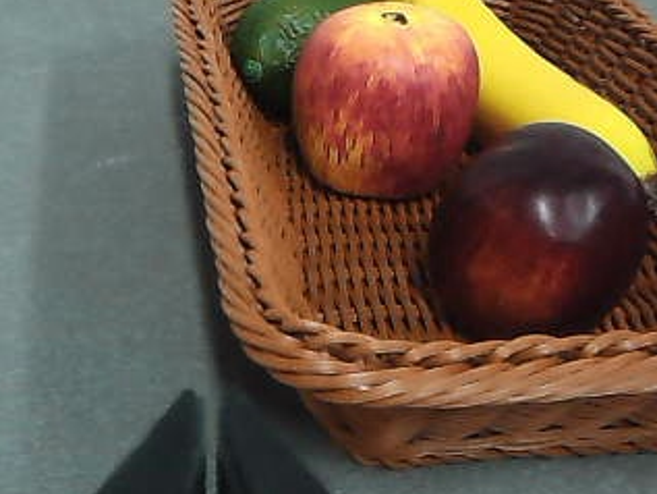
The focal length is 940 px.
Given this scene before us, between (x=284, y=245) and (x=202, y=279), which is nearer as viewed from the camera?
(x=284, y=245)

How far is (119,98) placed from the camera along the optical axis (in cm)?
44.6

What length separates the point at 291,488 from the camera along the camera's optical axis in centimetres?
9.5

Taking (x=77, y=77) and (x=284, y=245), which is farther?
(x=77, y=77)

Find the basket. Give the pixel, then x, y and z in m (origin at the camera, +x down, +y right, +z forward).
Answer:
(506, 378), at (0.030, 0.040, 0.223)

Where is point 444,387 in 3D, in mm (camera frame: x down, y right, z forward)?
(31, 26, 219)

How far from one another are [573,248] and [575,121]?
88mm

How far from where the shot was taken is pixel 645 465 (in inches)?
11.40

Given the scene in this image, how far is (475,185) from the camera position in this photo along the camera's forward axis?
29.0 centimetres

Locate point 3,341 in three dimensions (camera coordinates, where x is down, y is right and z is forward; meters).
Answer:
(0.031, -0.107, 0.302)

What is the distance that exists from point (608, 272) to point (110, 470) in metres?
0.154

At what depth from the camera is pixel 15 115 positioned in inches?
16.71

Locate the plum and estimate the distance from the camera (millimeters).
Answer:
[541, 227], 276 millimeters

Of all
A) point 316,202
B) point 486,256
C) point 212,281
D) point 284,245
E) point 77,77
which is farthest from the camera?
point 77,77

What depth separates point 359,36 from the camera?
0.337 m

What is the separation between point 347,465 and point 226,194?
0.085m

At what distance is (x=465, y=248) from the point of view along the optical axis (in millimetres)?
288

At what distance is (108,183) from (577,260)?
0.636ft

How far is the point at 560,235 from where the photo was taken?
0.907 feet
